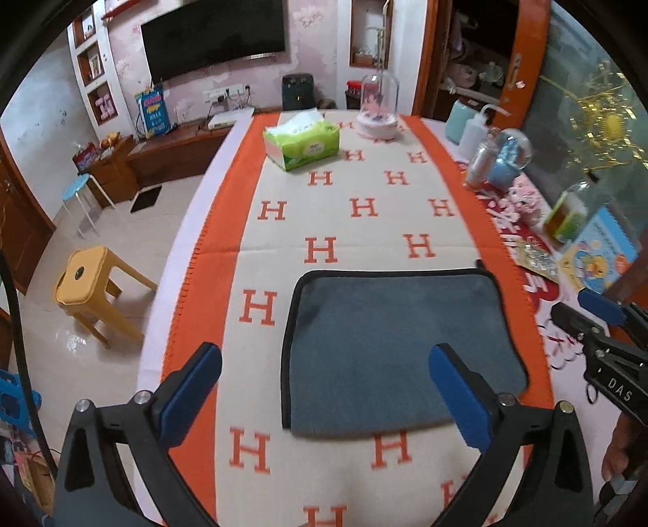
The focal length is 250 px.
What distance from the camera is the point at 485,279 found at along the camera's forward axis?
1.020 feet

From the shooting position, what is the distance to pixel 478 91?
1.082 m

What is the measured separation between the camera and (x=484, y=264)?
33.4 cm

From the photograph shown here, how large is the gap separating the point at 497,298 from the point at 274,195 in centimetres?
39.9

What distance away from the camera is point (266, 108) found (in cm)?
160.0

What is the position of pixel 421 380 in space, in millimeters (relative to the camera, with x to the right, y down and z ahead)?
(106, 113, 235)

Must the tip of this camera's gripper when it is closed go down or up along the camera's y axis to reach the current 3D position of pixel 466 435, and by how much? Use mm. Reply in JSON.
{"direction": "down", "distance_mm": 24}

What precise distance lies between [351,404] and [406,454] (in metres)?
0.091

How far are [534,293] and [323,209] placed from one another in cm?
39.6

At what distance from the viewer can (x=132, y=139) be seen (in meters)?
1.473

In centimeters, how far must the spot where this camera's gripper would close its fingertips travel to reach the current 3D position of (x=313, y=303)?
16.4

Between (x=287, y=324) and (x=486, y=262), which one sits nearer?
(x=287, y=324)

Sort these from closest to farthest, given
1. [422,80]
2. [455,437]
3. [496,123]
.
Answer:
[455,437] → [496,123] → [422,80]

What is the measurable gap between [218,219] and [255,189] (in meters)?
0.091

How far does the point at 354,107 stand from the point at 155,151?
5.000ft

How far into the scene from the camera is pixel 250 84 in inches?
57.32

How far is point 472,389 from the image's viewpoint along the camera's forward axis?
0.235 feet

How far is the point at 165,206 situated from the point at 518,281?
6.536 ft

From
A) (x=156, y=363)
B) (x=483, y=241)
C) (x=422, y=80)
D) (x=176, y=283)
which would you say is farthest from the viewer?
(x=422, y=80)

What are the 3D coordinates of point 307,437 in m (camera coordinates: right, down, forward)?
(-0.016, 0.169, 0.219)

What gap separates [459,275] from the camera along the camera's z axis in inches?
12.64

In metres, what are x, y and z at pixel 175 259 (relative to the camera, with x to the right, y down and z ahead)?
(-0.231, -0.023, 0.343)

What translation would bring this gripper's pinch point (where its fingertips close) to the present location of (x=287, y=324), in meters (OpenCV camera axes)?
(-0.039, 0.022, 0.147)

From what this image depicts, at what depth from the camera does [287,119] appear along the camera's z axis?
2.034 feet

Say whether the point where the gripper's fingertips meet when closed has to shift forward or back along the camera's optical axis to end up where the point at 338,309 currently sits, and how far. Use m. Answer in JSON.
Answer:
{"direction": "forward", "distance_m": 0.160}

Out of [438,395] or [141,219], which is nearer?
[438,395]

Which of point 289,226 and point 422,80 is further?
point 422,80
